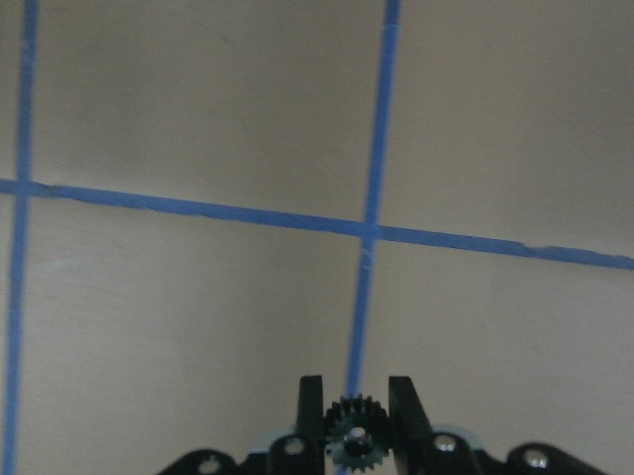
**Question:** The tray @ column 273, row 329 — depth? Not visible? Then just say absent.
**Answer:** absent

**Question:** Quick check: how far is the spot at pixel column 399, row 224 from the tape @ column 196, row 209? Not visible? Then just say absent.
**Answer:** 14.0 cm

